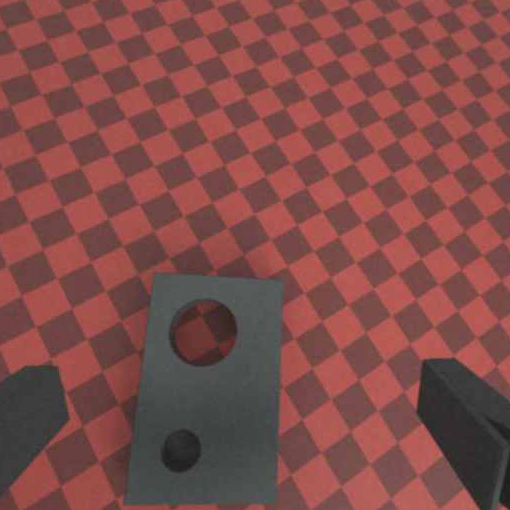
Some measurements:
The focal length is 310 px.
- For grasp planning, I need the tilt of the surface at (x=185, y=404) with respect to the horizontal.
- ~0 deg
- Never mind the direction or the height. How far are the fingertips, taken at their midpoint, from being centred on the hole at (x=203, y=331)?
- ~25 millimetres
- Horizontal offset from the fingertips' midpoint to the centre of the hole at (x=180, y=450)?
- ~33 millimetres
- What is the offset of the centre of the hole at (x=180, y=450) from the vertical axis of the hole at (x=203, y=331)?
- ~44 millimetres
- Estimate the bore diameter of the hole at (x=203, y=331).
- ~27 millimetres
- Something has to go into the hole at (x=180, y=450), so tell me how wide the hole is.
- ~15 millimetres
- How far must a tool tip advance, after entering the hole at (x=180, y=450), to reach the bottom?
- ~6 millimetres
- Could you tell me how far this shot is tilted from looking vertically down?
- ~17 deg
